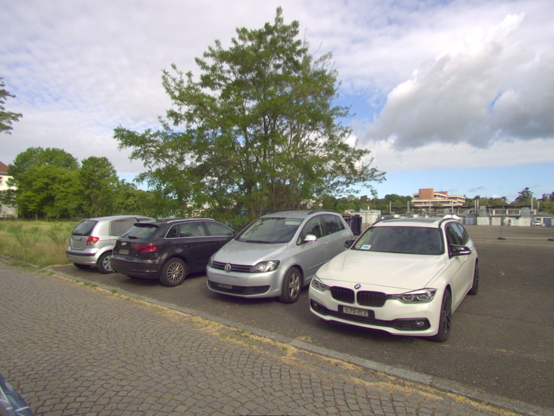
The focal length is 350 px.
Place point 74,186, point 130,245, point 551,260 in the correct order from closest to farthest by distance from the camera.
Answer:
point 130,245 → point 551,260 → point 74,186

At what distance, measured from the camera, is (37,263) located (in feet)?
35.0

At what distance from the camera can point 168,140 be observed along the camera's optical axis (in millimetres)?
15973

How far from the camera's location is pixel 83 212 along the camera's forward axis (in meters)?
61.4

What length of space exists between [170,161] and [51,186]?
2773 inches

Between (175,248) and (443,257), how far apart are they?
5.12 metres

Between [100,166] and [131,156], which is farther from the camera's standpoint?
[100,166]

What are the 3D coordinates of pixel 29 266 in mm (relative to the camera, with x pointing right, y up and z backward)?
(-7756, -1785, -10618)

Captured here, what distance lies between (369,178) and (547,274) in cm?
885

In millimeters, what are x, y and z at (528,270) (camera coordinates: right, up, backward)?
(6524, -1566, -9142)

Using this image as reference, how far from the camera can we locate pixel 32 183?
6569 cm

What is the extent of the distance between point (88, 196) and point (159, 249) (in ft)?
212

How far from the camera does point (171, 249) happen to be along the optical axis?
24.2ft

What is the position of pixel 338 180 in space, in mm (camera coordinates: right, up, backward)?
(3510, 1547, -19841)

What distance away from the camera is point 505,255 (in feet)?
39.8

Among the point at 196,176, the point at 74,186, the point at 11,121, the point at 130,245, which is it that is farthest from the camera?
the point at 74,186

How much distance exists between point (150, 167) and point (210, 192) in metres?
2.74

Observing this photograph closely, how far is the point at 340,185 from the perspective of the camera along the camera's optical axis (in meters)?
20.2

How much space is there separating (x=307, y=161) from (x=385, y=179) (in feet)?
17.8

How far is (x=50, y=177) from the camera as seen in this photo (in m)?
65.9

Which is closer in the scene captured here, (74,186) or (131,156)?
(131,156)

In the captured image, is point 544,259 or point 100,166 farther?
point 100,166

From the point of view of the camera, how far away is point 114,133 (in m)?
13.2
